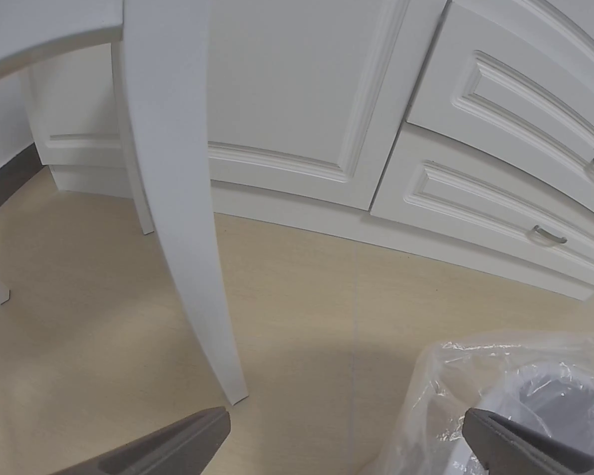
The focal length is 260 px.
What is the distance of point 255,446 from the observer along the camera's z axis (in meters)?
0.243

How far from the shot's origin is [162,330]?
34.5 cm

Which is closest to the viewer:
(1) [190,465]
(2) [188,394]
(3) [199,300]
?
(1) [190,465]

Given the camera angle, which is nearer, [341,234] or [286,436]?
[286,436]

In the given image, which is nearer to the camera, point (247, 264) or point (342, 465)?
point (342, 465)

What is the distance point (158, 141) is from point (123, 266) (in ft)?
1.433

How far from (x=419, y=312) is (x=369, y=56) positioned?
1.368 feet

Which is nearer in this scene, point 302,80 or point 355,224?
point 302,80

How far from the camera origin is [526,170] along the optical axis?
1.089 ft

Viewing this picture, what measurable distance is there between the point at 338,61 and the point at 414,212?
11.23 inches

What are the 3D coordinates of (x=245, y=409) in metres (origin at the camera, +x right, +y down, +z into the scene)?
(-0.071, 0.207, 0.276)

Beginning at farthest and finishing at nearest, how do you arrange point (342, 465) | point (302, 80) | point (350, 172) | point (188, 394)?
1. point (350, 172)
2. point (302, 80)
3. point (188, 394)
4. point (342, 465)

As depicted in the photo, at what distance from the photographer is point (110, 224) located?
0.506 metres

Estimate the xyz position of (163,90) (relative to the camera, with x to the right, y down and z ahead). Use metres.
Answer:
(-0.042, -0.046, 0.074)

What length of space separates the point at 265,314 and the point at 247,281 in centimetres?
7.0

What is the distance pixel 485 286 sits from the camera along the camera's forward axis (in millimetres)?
484

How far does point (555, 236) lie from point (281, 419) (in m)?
0.626

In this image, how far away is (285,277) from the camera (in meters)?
0.448

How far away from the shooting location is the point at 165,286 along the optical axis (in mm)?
405

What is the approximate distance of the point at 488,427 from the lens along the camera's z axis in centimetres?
5.6

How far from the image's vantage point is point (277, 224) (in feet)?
1.818

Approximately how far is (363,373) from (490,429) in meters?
0.301

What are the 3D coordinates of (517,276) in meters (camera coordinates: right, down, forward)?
(0.551, 0.079, 0.499)
